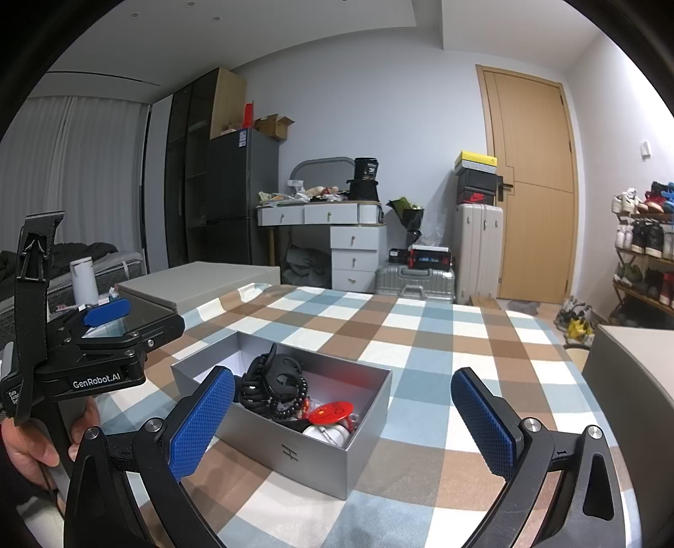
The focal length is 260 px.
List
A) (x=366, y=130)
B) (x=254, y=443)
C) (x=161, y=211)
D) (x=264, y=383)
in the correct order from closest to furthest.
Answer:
(x=254, y=443) → (x=264, y=383) → (x=366, y=130) → (x=161, y=211)

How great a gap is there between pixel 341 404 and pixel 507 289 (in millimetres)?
2225

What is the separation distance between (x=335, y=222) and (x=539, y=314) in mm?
1696

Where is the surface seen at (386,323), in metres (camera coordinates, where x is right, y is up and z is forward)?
(0.077, -0.057, 0.468)

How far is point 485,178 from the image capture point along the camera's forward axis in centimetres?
144.2

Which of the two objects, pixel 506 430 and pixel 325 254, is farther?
pixel 325 254

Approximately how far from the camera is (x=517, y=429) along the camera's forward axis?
0.197 ft

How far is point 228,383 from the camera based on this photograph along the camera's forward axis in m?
0.10

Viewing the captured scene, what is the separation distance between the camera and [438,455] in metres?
0.18

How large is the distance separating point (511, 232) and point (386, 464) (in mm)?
2218

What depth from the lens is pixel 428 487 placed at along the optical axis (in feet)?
0.50

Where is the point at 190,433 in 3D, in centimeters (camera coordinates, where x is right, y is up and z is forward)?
(-5.0, -4.6, 6.5)

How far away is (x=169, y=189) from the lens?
2223 millimetres

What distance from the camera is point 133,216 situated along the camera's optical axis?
2.32 m

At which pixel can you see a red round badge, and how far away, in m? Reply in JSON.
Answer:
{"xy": [331, 412], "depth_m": 0.214}

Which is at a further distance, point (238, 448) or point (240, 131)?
point (240, 131)

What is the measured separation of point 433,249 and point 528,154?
55.39 inches

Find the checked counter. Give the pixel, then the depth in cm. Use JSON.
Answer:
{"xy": [421, 337], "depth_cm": 40.9}

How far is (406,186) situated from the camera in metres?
1.98

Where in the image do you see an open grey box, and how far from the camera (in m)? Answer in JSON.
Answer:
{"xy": [295, 443], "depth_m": 0.143}
